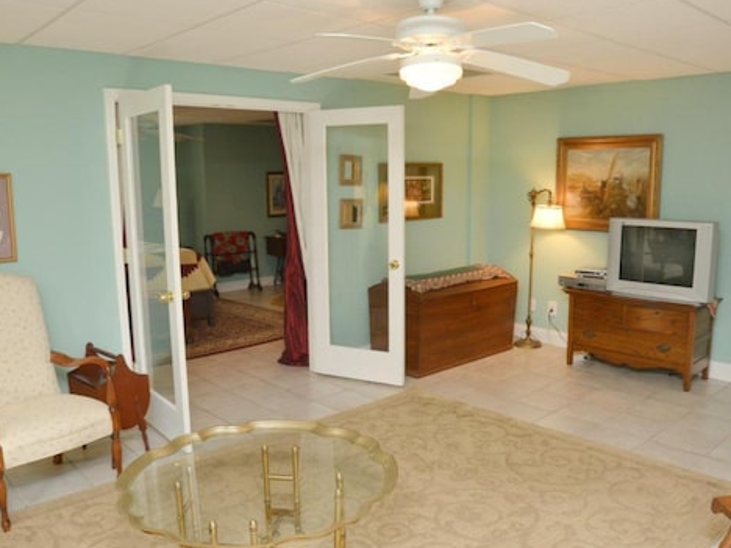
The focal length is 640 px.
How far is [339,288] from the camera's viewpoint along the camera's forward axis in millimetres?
5134

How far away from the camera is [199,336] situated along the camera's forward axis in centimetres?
637

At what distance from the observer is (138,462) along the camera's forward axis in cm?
259

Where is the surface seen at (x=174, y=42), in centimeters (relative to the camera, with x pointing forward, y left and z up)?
(359, 106, 128)

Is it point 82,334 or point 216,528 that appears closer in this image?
point 216,528

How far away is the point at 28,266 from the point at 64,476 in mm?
1215

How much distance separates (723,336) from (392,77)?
3251 mm

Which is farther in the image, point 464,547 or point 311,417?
point 311,417

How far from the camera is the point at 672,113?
16.4ft

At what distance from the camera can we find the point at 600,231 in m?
5.57

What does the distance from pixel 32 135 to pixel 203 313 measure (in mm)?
3304

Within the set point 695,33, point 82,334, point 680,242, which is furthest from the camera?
point 680,242

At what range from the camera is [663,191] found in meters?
5.15

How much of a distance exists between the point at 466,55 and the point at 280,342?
13.4ft

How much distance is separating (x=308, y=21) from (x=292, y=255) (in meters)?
2.48

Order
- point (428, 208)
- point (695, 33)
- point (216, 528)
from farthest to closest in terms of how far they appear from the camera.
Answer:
point (428, 208) > point (695, 33) > point (216, 528)

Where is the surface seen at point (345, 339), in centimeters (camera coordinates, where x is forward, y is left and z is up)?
(514, 16, -52)

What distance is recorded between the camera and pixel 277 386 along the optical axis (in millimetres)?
4911

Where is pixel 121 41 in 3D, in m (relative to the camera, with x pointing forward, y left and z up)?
(3.51, 1.33, 1.27)

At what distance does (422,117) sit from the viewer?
18.7ft

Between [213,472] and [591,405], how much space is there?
281 cm

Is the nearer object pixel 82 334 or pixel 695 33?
pixel 695 33

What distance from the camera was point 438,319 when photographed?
5125 mm
